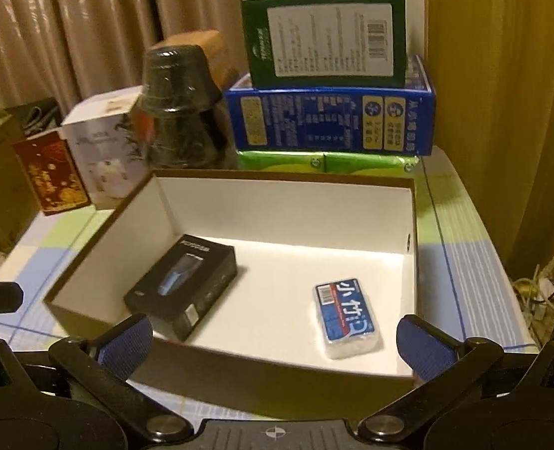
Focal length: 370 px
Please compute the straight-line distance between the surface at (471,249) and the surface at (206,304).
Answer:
35.9 cm.
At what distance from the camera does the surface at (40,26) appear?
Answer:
124.5 cm.
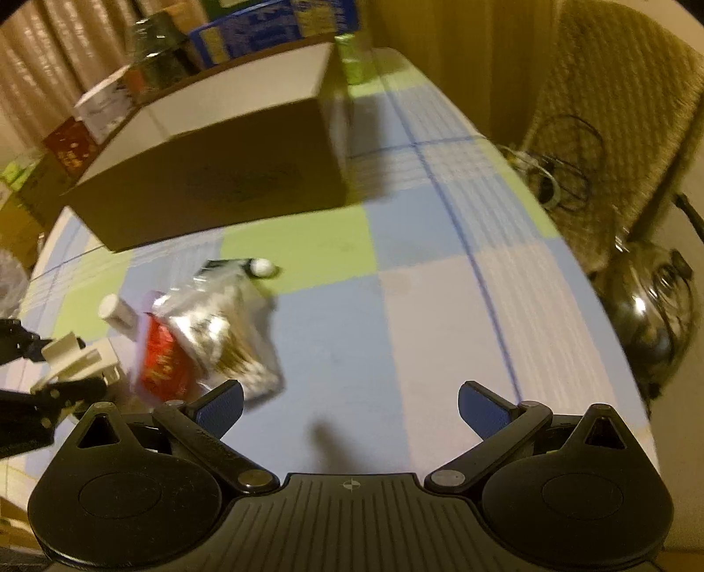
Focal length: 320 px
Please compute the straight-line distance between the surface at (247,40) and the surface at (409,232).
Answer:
45.6 cm.
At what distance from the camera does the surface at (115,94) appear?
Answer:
41.0 cm.
